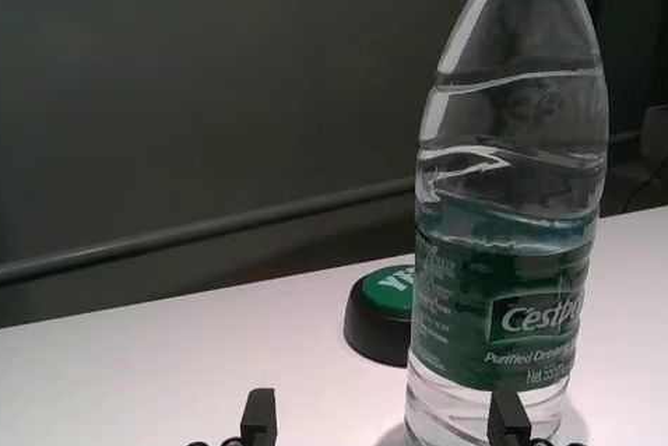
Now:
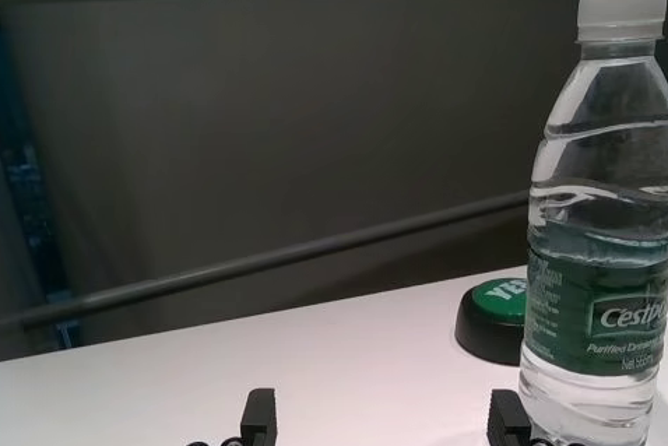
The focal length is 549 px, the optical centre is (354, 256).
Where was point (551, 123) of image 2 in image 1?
[442, 69]
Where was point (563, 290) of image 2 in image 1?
[456, 283]
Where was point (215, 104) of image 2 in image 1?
[89, 61]
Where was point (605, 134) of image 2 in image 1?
[513, 84]
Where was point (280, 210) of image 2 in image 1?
[168, 186]
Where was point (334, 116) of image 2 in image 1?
[230, 83]
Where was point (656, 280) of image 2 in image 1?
[569, 271]
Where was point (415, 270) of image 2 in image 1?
[320, 254]
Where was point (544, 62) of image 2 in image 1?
hidden
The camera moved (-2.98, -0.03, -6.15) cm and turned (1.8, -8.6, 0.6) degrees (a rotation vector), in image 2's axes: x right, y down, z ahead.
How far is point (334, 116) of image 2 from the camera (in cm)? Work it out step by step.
Same point in image 1: (230, 83)
Lens distortion: small
Corrected for the turn = (230, 83) rotated by (-1.8, 8.6, -0.6) degrees = (313, 106)
Disparity in x = 313 − 334 = -21 px
Pixels from centre = 313 − 354 = -41 px
Depth = (focal length × move right − pixels from centre × move ahead) / disparity = (549 × (-2.98) − (-41) × (-6.15)) / (-21) = (-1636.02 − 252.15) / (-21) = -1888.17 / (-21) = 89.9 cm
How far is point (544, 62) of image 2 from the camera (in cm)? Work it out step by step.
Same point in image 1: hidden, so can't triangulate
Estimated depth ≈ 100.3 cm
